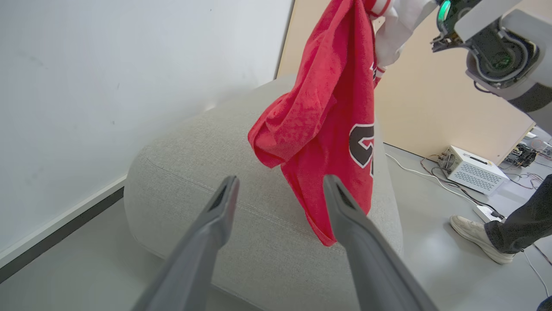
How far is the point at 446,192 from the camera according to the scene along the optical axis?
4.081 ft

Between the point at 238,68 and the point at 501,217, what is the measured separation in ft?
5.474

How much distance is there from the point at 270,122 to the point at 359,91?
94 millimetres

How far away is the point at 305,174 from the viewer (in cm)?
27.3

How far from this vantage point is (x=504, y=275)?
0.807m

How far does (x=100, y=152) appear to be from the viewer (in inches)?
21.69

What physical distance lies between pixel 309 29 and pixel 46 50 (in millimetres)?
1375

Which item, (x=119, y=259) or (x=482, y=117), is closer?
(x=119, y=259)

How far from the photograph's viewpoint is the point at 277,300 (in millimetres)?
382

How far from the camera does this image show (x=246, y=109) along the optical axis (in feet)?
1.894

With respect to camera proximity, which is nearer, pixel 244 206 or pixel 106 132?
pixel 244 206

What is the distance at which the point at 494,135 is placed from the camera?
4.334ft

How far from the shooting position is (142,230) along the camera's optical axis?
1.403ft

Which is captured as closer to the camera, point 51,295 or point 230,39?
point 51,295

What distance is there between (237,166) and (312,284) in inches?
9.35

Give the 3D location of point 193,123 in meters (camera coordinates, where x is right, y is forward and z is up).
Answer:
(-0.187, 0.476, 0.093)

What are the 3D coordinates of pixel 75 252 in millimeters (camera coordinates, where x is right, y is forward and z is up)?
(-512, 511, -226)
